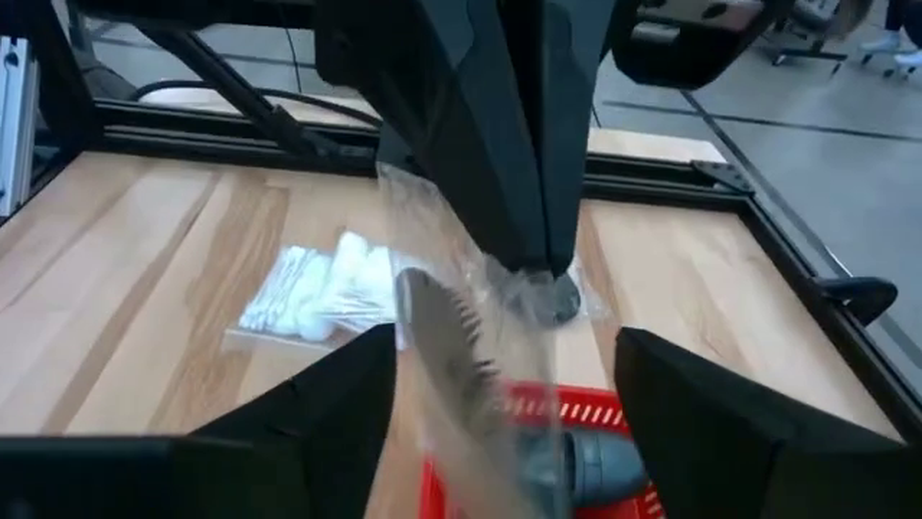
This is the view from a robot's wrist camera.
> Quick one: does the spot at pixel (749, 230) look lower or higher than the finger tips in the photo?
higher
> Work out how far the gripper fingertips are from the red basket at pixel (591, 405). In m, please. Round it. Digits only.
0.20
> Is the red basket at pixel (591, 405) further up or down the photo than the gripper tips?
down
